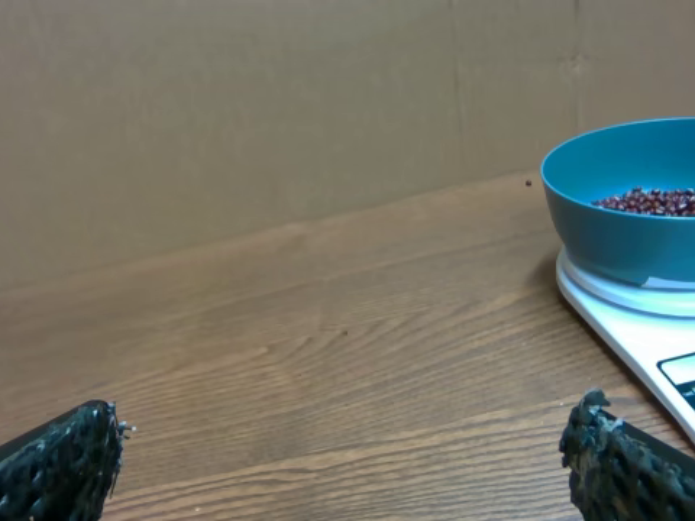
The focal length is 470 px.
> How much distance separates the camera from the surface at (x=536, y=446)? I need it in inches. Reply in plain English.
That's 10.5 inches.
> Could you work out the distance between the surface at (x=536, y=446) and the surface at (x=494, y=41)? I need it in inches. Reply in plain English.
Roughly 17.8 inches in a straight line.
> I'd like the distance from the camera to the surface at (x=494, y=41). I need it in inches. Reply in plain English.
Somewhere near 21.1 inches.
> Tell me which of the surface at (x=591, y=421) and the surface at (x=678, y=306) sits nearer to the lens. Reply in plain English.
Closer: the surface at (x=591, y=421)
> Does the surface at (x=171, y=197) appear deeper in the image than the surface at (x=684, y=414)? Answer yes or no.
yes
